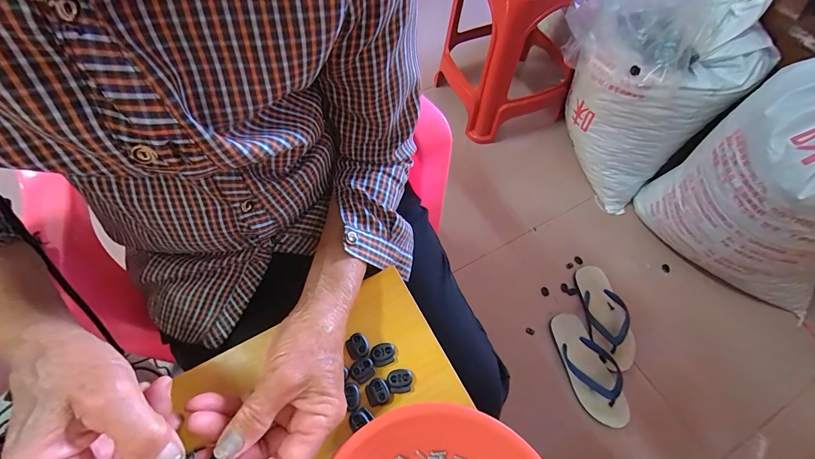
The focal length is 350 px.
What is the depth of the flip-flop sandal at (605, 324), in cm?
82.3
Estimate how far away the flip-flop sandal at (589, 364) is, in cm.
76.3
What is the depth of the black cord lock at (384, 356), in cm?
31.5
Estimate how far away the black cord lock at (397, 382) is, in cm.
30.5
